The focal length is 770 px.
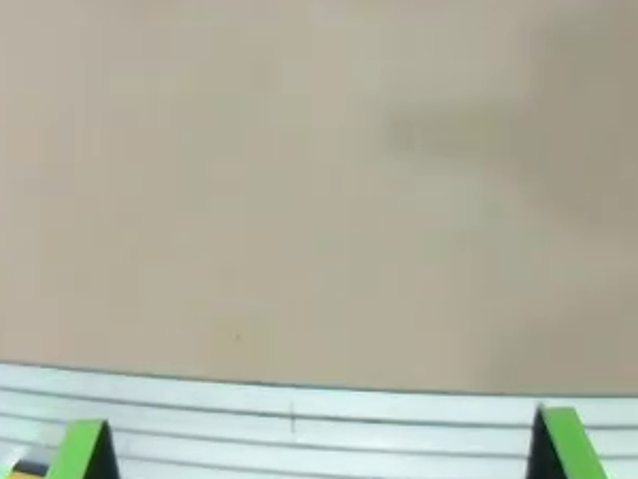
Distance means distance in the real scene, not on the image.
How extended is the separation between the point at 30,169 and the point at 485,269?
28.5 centimetres

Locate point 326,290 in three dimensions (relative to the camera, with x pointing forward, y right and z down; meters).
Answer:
(0.454, 0.004, 0.030)

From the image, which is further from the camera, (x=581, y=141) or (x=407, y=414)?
(x=407, y=414)

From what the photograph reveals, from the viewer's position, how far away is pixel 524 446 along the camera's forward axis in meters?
0.617

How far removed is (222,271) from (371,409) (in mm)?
233

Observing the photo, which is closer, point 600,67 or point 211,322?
point 600,67

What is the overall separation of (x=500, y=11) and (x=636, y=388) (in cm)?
23.8

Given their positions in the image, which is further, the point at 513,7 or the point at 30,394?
the point at 30,394

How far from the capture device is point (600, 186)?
1.328ft

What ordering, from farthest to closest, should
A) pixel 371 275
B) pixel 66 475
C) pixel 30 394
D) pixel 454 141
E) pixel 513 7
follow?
pixel 30 394, pixel 371 275, pixel 454 141, pixel 513 7, pixel 66 475

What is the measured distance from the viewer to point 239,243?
0.454m

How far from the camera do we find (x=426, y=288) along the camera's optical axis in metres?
0.442

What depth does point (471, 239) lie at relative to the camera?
0.428m

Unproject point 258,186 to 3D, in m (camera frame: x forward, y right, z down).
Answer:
(0.441, -0.035, -0.030)

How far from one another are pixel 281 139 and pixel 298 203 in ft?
0.124

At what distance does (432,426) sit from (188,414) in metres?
0.215

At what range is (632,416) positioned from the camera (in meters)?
0.590

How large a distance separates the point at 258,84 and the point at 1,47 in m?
0.168

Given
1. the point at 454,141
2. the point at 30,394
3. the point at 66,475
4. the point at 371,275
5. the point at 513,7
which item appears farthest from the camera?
the point at 30,394

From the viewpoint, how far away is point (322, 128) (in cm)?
42.4

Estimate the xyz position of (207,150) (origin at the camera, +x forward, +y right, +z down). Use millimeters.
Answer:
(439, -64, -51)

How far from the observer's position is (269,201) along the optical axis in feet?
1.452

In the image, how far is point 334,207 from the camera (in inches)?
17.19
